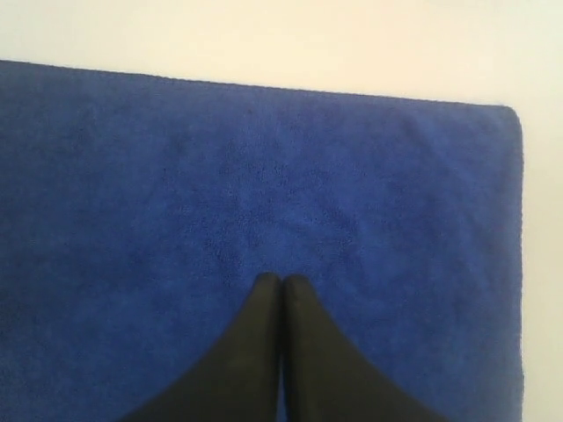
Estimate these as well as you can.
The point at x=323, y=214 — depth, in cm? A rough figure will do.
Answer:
21
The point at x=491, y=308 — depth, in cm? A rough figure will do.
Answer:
20
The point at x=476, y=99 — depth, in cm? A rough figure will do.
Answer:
23
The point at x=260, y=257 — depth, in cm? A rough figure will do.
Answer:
20
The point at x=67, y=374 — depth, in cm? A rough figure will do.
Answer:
18
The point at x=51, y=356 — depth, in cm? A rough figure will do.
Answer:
18
